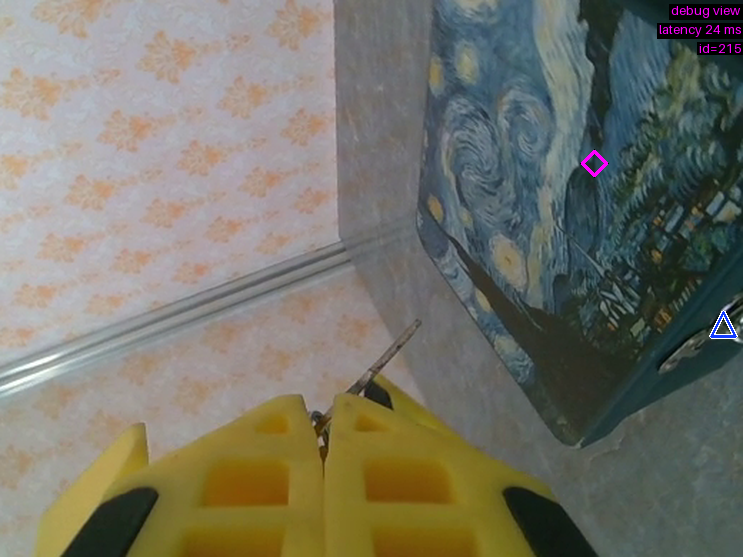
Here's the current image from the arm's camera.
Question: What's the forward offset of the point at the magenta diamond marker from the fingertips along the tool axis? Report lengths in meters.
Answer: about 0.073 meters

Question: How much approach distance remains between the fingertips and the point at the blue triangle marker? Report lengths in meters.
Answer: about 0.062 meters

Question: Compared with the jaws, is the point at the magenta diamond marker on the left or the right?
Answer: right

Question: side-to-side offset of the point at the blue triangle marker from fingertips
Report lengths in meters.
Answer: right: 0.114 meters

